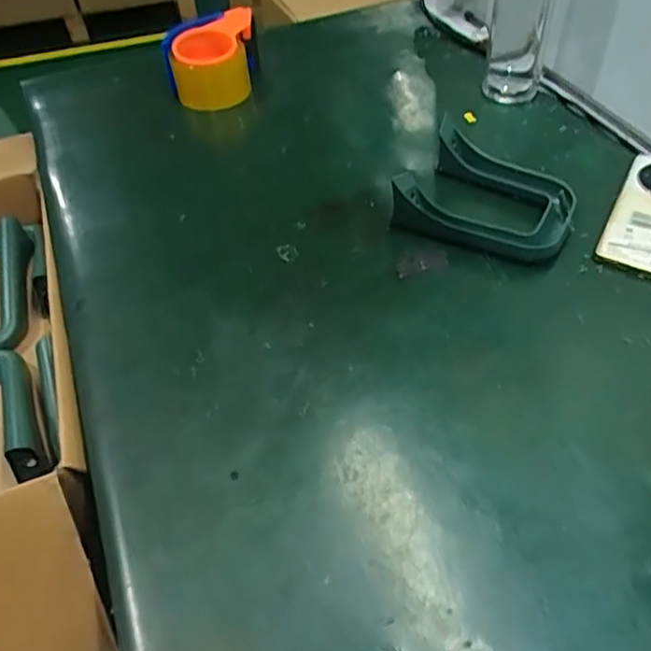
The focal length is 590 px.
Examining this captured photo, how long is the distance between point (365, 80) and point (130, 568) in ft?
2.15

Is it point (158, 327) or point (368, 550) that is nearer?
point (368, 550)

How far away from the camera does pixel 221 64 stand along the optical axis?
72.1 cm

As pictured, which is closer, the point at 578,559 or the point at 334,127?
the point at 578,559

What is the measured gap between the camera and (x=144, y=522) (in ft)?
1.33

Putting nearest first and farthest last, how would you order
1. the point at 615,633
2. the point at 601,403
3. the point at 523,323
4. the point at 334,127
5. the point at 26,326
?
the point at 615,633 < the point at 601,403 < the point at 523,323 < the point at 26,326 < the point at 334,127

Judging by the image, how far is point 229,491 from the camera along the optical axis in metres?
0.42

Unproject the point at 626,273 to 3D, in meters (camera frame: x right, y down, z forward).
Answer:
(0.275, -0.048, 0.528)

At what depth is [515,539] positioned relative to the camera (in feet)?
1.29

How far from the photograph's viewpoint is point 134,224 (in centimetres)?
60.8

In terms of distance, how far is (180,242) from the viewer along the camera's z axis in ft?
1.91

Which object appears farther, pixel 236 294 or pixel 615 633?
pixel 236 294

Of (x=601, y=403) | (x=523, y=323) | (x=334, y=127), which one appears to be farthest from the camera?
(x=334, y=127)

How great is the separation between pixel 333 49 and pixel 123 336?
0.55 meters

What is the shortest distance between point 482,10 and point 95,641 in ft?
3.02

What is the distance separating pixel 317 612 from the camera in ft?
1.22

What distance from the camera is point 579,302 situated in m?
0.51

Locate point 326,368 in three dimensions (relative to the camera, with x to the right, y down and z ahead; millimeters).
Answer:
(1, 34, 480)

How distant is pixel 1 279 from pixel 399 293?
0.49 meters

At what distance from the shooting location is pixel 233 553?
39.1 cm

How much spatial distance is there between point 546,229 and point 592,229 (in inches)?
1.93

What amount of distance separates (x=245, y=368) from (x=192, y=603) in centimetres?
17.4

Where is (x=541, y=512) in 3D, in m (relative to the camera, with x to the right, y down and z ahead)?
(0.145, 0.124, 0.401)
